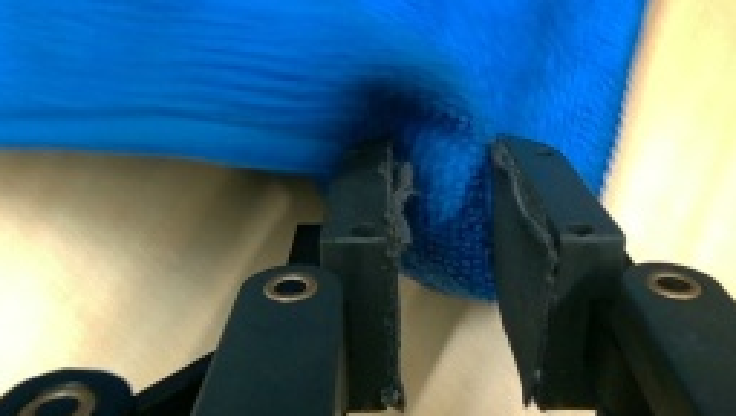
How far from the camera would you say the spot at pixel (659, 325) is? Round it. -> That's 7 centimeters.
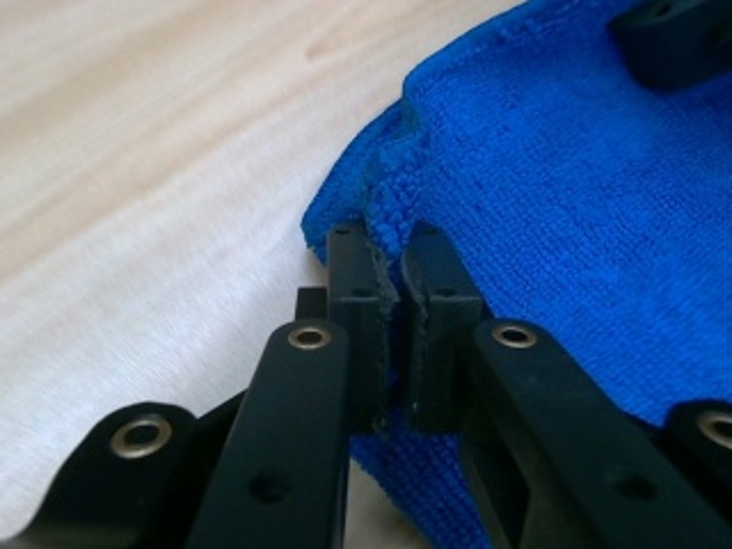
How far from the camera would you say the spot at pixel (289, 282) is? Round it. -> That's 12 centimeters.
